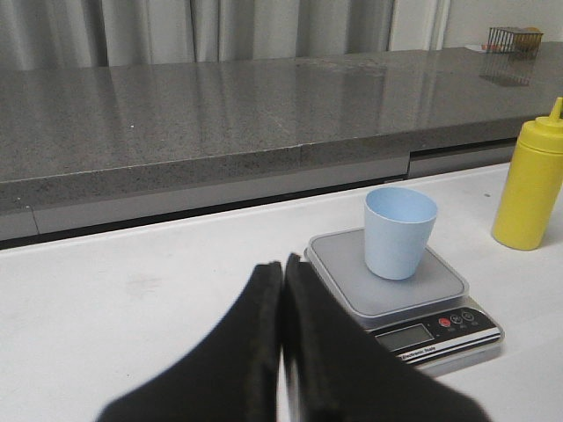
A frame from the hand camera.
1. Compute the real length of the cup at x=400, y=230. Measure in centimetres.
10.1
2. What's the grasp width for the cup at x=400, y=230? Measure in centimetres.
6.5
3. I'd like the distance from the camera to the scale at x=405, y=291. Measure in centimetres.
46.1
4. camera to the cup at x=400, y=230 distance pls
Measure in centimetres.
42.9
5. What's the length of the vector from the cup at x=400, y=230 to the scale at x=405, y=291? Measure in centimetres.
7.6
